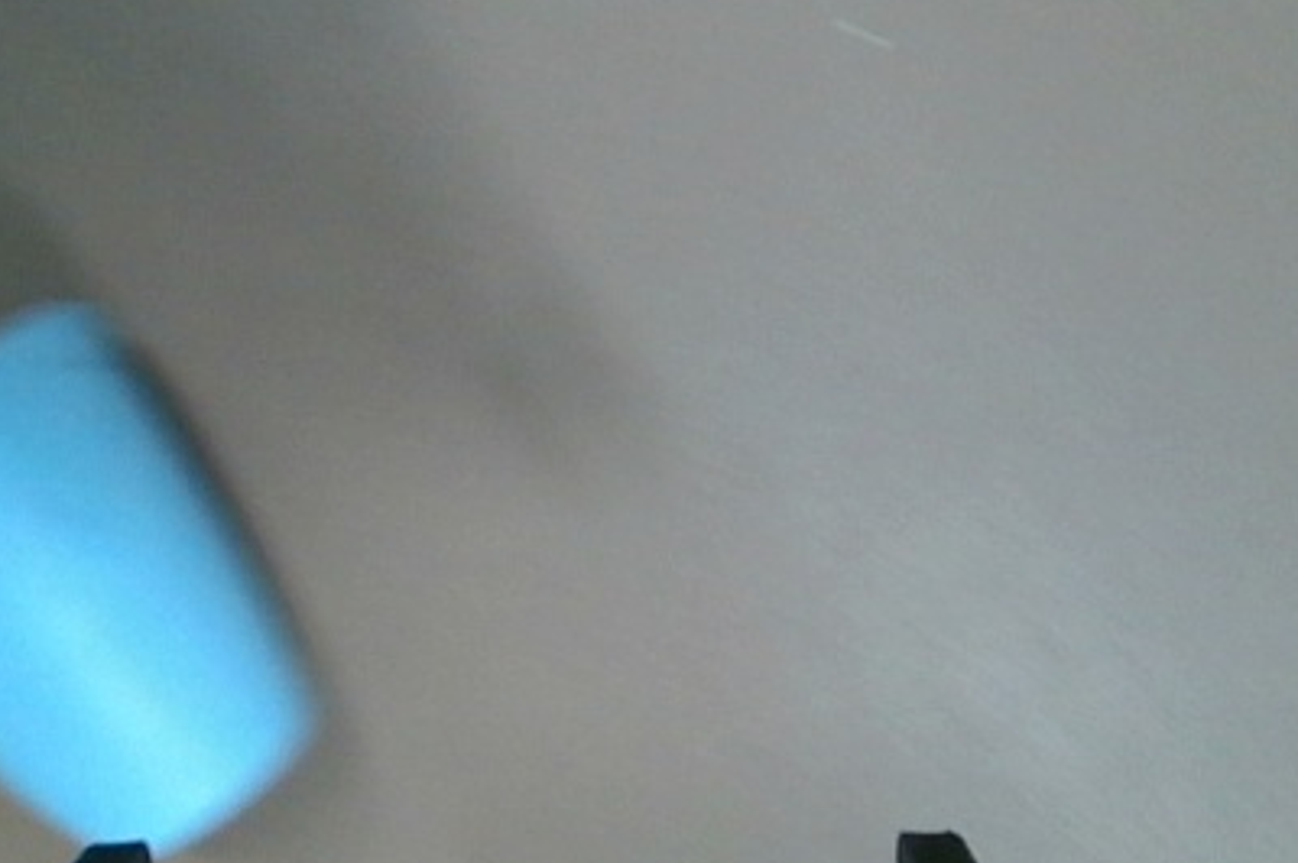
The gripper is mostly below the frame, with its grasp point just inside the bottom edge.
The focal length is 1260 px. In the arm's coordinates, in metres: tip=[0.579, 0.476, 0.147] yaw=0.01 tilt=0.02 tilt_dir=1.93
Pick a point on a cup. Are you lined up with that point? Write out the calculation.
Cup: at (21, 624)
Going straight down, the gripper lands at: (565, 582)
Error right in the image ≈ -0.107 m
Error up in the image ≈ 0.008 m, ignoring height (the point only appears below the landing spot because of the viewpoint)
Image right, in the arm's axes = (cos(yaw), sin(yaw)) = (cos(0.01), sin(0.01)) = (1.000, 0.010)
Image up, in the arm's axes = (-sin(yaw), cos(yaw)) = (-0.010, 1.000)
Move = error right × image right + error up × image up = -0.107 × (1.000, 0.010) + 0.008 × (-0.010, 1.000) = (-0.107, 0.007) m
New position = tip + move = (0.579, 0.476) + (-0.107, 0.007) = (0.472, 0.483) m
Distance to move = √((-0.107)² + 0.007²) = 0.107 m
Lined up (within 0.02 m)? 0.107 ≥ 0.02, so no
